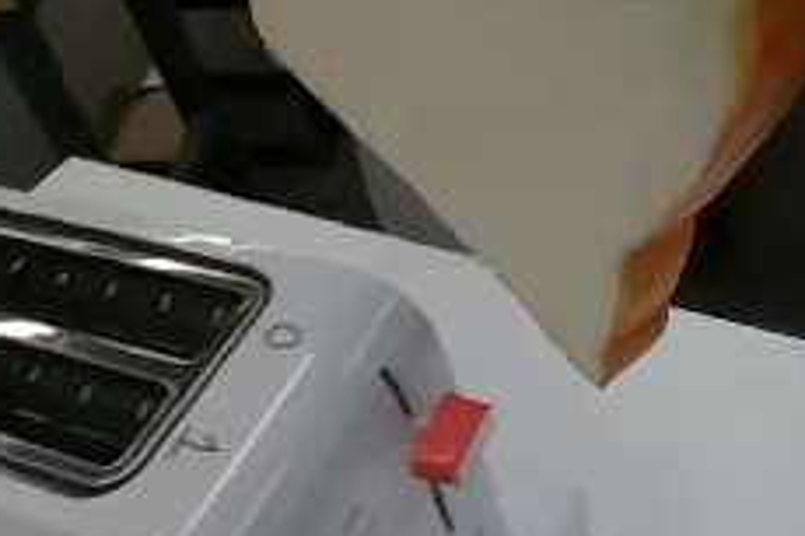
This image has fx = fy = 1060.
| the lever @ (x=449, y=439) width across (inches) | 0.8 |
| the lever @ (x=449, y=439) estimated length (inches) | 1.4 |
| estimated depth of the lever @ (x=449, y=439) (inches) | 15.2 |
